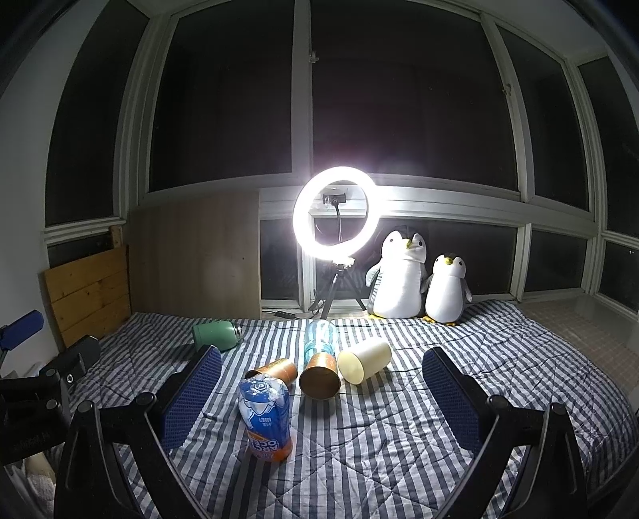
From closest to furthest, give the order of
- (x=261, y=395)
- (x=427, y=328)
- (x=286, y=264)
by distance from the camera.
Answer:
(x=261, y=395), (x=427, y=328), (x=286, y=264)

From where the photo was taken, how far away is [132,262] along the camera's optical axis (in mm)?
699

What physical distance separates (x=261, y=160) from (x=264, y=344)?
0.554 m

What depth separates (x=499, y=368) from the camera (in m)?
0.393

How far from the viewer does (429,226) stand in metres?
0.769

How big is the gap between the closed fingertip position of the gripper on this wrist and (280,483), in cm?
25.3

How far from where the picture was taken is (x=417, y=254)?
2.228ft

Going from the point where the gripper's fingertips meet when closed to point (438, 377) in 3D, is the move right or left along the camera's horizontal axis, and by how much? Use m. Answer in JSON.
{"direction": "right", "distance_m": 0.049}

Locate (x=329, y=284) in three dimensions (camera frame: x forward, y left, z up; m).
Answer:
(0.767, -0.030, -0.031)

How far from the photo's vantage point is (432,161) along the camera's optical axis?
70.6 cm

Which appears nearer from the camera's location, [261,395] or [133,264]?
[261,395]

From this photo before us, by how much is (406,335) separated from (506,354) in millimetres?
269

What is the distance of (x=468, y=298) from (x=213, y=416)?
0.682 meters

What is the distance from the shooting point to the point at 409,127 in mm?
685

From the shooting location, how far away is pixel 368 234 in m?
0.675

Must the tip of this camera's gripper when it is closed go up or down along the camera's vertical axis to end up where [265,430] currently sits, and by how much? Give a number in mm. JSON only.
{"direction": "down", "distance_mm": 150}

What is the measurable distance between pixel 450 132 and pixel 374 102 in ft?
0.943

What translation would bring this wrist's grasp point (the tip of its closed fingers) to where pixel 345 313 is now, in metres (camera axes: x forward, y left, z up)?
(0.629, -0.078, -0.084)

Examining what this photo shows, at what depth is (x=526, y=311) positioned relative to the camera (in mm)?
668

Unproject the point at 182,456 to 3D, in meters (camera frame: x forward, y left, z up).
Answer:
(0.245, 0.202, -0.267)

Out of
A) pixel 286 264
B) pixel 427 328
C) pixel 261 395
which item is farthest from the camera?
pixel 286 264

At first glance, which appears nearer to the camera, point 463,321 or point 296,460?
point 296,460

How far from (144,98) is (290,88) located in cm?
61.0

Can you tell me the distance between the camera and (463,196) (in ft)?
2.223

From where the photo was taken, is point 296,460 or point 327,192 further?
point 327,192

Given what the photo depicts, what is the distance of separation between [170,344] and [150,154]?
0.729 meters

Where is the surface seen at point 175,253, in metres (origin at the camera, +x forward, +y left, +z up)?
(0.698, 0.466, 0.067)
